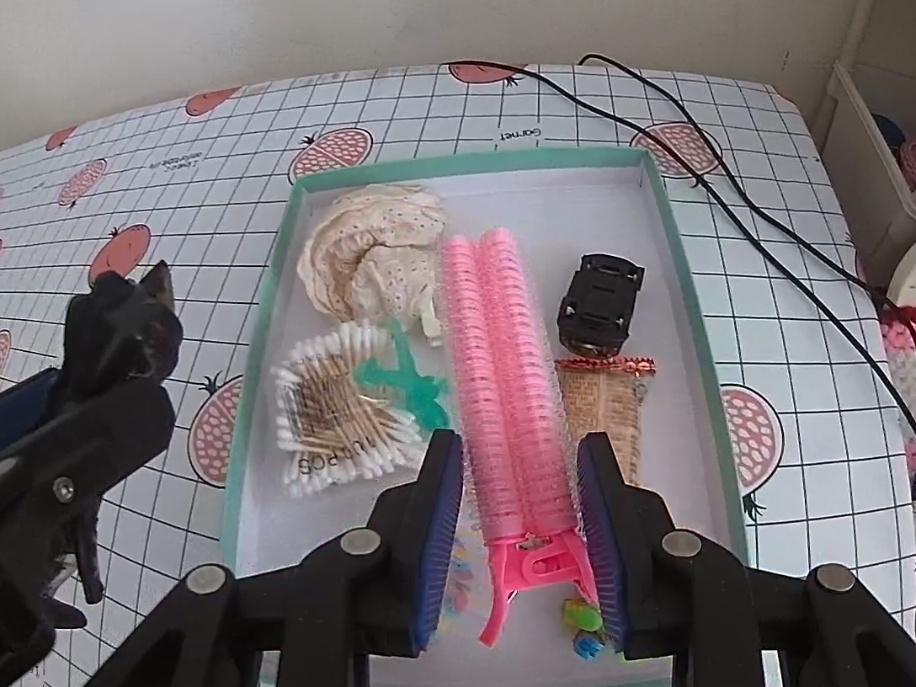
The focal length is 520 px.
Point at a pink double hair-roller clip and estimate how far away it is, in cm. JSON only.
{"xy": [502, 363], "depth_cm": 12.6}
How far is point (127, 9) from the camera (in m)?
0.418
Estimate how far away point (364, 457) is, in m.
0.220
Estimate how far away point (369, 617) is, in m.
0.067
